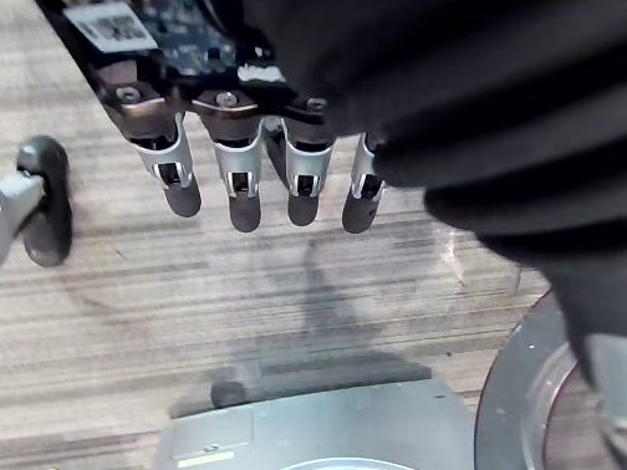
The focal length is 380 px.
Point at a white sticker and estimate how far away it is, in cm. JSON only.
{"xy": [112, 26], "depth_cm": 7.7}
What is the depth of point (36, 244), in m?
0.589
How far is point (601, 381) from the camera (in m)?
0.078
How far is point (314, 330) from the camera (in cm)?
72.8
